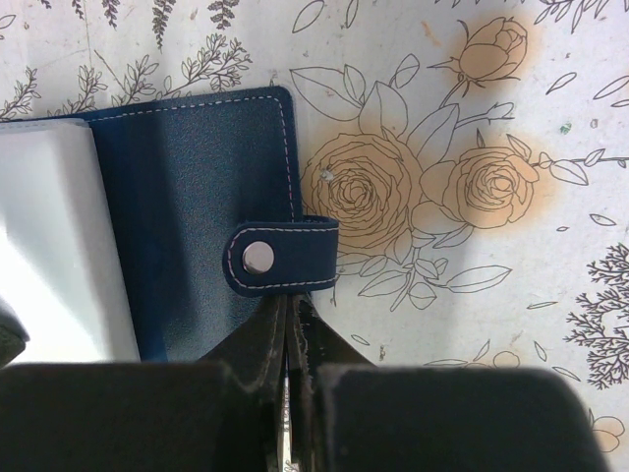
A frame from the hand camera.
Give the depth of the point at (x=595, y=141) relative to the camera. [cm] Number only.
Answer:
12.9
need distance the point at (x=371, y=319) to the point at (x=24, y=51)
[cm] Number only.
Answer:
15.8
Estimate, in the real 3D scene, the distance from the point at (x=115, y=314) to the point at (x=452, y=304). [cm] Number only.
Answer:
12.2
Check whether the point at (x=540, y=452) lies at a greater depth than the point at (x=24, y=51). (yes/no)
Answer:
no
distance from camera to the point at (x=115, y=314)? [cm] Number only.
Answer:
15.4
how far away is the point at (x=452, y=304) from the camera in this shot
[cm] Number only.
Answer:
14.8
distance camera the point at (x=34, y=62)
[cm] Number only.
Answer:
14.7
